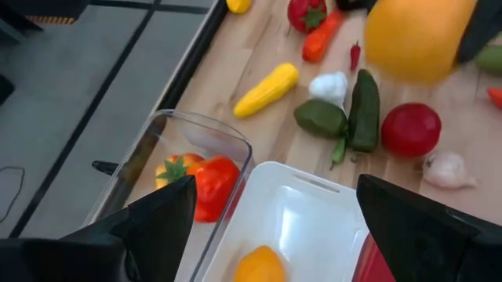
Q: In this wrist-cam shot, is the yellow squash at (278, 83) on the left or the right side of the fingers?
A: Right.
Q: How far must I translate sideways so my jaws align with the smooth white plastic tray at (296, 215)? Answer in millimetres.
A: 47 millimetres to the right.
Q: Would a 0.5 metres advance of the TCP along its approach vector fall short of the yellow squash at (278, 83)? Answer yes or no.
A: No.
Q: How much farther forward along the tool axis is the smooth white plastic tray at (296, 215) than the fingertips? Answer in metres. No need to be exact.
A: About 0.19 metres.
